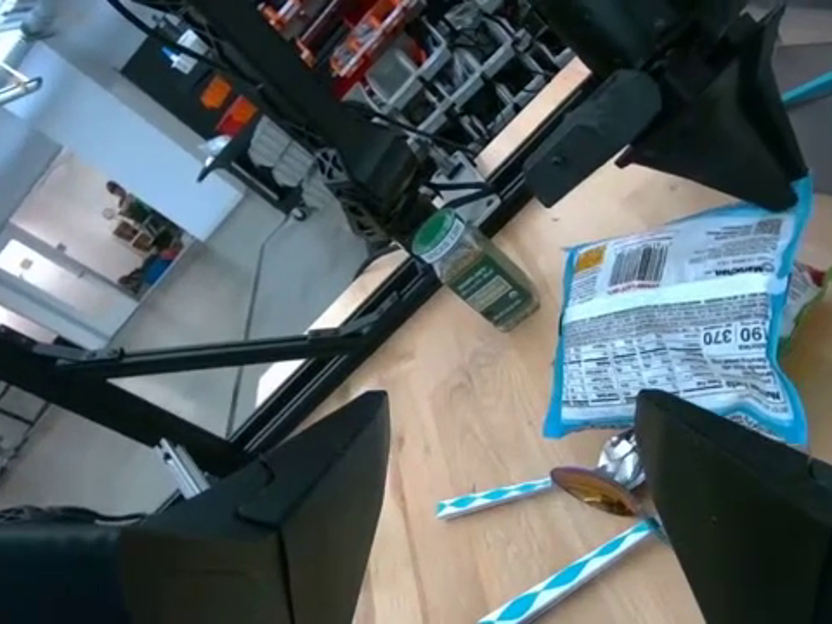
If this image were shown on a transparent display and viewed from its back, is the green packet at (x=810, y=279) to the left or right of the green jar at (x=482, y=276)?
left
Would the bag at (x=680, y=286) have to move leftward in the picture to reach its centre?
yes
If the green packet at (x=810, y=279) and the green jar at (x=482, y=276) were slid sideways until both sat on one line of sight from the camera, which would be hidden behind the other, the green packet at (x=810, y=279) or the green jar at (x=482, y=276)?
the green jar
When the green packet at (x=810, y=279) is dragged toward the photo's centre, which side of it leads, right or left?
left
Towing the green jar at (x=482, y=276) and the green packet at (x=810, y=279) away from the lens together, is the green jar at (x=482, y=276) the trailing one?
no
